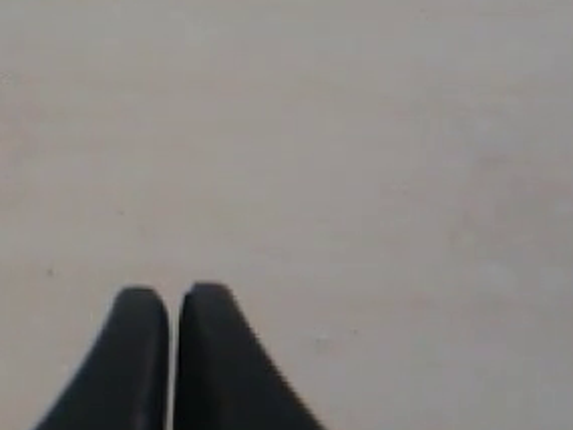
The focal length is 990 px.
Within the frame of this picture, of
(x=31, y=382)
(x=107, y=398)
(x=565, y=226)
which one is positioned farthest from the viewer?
(x=565, y=226)

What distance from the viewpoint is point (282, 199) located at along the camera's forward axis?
0.413m

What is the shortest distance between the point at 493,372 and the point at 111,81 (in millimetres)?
219

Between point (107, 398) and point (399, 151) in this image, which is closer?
point (107, 398)

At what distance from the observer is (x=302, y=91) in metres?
0.473

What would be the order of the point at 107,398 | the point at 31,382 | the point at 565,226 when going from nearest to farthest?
the point at 107,398 < the point at 31,382 < the point at 565,226

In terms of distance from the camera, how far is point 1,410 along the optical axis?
12.70 inches

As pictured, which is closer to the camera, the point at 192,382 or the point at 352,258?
the point at 192,382

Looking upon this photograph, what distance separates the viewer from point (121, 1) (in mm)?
523

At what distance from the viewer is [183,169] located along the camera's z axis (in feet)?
1.384

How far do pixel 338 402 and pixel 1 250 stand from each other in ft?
0.454

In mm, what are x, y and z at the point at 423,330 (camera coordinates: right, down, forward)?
(48, 40, 368)

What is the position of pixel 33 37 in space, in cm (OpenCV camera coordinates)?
(-12.9, -9.0, 48.9)

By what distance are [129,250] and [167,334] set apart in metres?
0.280

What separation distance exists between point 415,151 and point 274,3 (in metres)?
0.139

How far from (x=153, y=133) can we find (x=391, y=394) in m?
0.161

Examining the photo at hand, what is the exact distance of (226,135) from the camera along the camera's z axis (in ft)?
1.452

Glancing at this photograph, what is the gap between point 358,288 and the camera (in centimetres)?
38.1

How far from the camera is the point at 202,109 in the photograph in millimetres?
455

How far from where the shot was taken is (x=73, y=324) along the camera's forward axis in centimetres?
35.2

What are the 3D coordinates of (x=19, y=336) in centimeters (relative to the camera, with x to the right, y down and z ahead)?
(-9.3, 4.2, 34.6)

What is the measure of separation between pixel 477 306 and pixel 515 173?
0.084 metres
